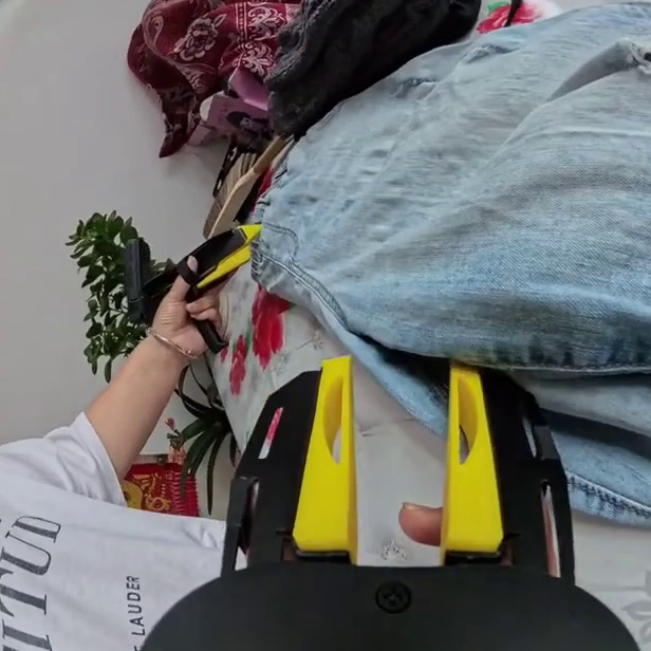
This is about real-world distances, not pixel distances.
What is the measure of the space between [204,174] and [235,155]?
1.263ft

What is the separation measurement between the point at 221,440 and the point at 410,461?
115.9cm

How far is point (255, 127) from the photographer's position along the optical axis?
32.53 inches

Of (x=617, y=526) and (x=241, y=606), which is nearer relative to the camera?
(x=241, y=606)

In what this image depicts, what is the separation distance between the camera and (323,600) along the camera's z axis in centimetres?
3.9

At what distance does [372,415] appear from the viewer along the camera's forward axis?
233 millimetres

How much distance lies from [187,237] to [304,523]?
1.261m

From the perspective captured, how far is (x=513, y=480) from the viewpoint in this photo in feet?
0.189

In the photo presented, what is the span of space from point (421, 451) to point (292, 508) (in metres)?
0.147

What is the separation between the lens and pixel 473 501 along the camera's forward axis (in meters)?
0.056

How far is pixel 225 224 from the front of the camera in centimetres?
86.6

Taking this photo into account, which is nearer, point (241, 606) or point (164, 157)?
point (241, 606)

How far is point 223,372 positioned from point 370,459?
0.642 m

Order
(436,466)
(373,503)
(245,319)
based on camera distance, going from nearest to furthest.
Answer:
(436,466), (373,503), (245,319)

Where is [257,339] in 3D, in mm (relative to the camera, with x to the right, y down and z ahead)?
(-119, 23, 516)

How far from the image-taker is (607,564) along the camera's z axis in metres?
0.064

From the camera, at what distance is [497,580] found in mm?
34

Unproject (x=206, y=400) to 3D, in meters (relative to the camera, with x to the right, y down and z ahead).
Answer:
(-0.537, 0.311, 1.253)

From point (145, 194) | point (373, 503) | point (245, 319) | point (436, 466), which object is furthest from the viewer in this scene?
point (145, 194)

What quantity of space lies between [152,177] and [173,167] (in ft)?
0.296

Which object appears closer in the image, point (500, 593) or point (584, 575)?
point (500, 593)

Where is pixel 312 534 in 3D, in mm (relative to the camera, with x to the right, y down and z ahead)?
(-5, 47, 58)

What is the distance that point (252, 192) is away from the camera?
80.4cm
